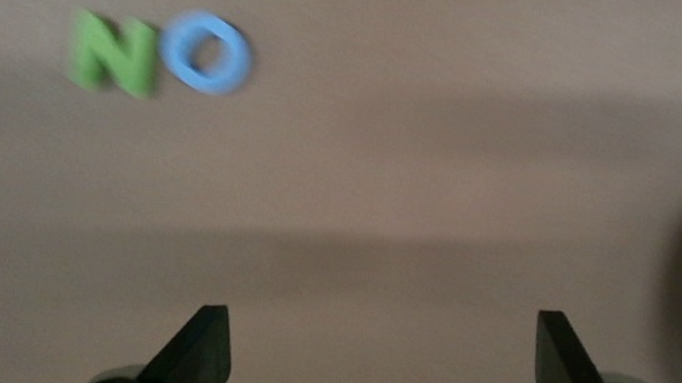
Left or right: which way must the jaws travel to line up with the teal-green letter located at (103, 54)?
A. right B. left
B
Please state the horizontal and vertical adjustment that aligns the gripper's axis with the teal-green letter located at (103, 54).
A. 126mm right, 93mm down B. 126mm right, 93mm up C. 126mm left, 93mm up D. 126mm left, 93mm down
C
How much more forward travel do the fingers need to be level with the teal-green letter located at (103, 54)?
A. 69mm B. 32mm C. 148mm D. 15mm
A
